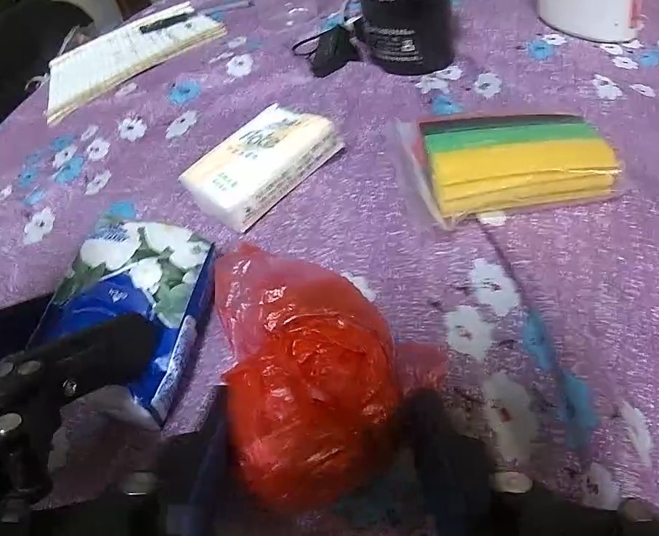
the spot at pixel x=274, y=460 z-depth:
10cm
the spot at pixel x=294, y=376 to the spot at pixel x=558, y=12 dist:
32cm
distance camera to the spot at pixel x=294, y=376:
11cm
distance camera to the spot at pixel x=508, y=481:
8cm
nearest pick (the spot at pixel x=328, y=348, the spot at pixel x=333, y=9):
the spot at pixel x=328, y=348
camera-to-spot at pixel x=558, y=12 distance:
26cm
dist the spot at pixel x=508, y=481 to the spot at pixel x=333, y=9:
39cm
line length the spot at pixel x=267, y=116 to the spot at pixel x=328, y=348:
14cm
